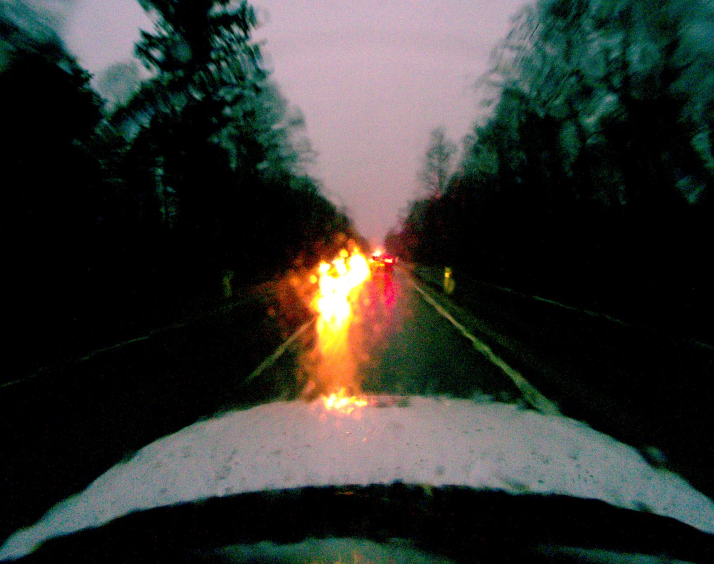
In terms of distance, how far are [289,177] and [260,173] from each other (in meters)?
2.52

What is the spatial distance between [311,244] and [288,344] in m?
56.0

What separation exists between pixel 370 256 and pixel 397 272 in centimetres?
201

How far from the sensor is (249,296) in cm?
1642

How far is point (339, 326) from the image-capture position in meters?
8.01

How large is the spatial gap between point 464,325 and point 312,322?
329 cm

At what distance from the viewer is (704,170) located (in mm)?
11171

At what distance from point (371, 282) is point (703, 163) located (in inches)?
690

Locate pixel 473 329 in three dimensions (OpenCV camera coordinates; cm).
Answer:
(229, 93, 750)

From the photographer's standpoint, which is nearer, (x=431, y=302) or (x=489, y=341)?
(x=489, y=341)

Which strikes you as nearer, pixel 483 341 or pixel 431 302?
pixel 483 341

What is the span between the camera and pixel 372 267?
25194 millimetres

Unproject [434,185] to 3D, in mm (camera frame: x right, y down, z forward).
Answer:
(11051, -13516, 53147)

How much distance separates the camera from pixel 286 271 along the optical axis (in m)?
42.0

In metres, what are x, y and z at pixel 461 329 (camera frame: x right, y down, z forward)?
(2.16, 0.97, 7.92)

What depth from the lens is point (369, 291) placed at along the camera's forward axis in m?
25.3

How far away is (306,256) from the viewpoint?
62.1 m

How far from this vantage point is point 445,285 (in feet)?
50.1

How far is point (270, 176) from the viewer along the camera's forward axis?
106 ft

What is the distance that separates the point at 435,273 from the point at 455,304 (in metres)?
3.89

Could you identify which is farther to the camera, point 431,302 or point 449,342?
point 431,302
